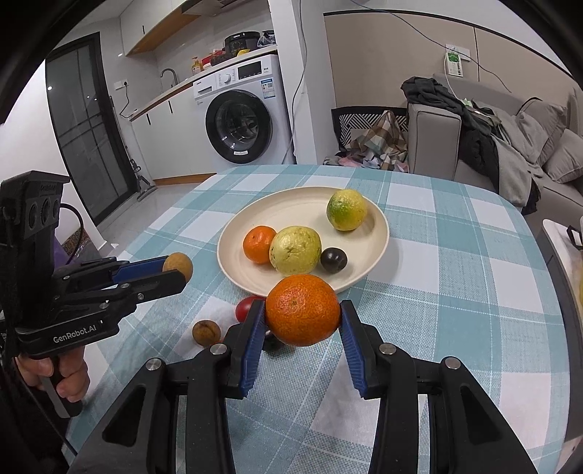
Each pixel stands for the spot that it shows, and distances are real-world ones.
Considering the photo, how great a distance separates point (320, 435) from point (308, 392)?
37mm

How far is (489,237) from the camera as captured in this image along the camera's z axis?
0.228 meters

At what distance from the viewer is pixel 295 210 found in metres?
0.318

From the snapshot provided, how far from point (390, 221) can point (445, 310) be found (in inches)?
5.66

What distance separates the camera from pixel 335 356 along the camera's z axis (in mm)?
166

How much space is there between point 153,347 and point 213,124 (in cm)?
136.5

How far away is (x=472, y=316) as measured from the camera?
0.161 m

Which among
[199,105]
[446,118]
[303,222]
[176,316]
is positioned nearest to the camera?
[176,316]

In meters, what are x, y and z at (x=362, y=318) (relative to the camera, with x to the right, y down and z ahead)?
(0.054, 0.058, 0.188)

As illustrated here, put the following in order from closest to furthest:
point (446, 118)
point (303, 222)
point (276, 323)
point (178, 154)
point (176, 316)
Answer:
point (276, 323) → point (176, 316) → point (303, 222) → point (446, 118) → point (178, 154)

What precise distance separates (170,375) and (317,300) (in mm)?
74

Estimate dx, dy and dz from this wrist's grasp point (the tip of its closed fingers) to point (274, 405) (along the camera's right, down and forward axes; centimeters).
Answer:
(-2.2, 8.0, 1.1)

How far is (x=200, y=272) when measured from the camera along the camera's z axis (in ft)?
0.858

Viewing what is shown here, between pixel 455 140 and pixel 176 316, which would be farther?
pixel 455 140

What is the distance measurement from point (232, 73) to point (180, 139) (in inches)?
33.17

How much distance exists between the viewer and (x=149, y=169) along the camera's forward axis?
1903 mm

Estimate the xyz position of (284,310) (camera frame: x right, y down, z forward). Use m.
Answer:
(-0.009, 0.028, 0.105)

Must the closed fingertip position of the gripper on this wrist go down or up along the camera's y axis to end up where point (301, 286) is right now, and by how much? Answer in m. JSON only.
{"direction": "up", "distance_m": 0.020}

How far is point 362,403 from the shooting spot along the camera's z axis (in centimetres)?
13.3

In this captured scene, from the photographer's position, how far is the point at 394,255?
236 mm

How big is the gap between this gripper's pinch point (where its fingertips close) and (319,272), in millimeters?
101

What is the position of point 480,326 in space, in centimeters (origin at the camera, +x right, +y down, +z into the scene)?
(16.7, 6.9, 15.2)

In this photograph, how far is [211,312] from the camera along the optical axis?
0.214 metres

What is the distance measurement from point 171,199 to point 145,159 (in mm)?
773

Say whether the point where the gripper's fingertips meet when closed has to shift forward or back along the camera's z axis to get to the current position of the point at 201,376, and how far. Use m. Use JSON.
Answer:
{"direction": "back", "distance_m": 0.067}

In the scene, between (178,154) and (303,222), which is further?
(178,154)

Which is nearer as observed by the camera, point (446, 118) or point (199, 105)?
point (446, 118)
